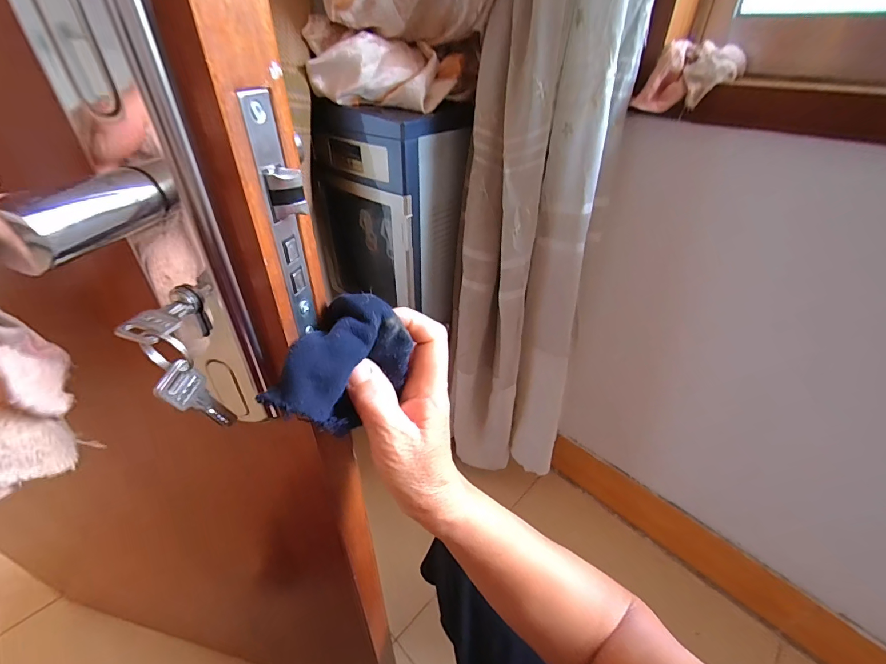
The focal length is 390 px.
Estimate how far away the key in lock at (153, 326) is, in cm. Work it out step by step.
Edge pixels: (118, 337), (188, 306)
Real size: about 3.4 cm
Size in the image = sqrt((188 - 118)^2 + (337 - 306)^2) = 77 px
Depth = focal length * real size / size in the image = 390 * 3.4 / 77 = 17.2 cm
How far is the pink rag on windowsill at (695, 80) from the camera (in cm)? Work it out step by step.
Edge pixels: (634, 108), (731, 44)
Real size: about 17.6 cm
Size in the image = sqrt((731 - 634)^2 + (108 - 44)^2) = 116 px
Depth = focal length * real size / size in the image = 390 * 17.6 / 116 = 59.2 cm
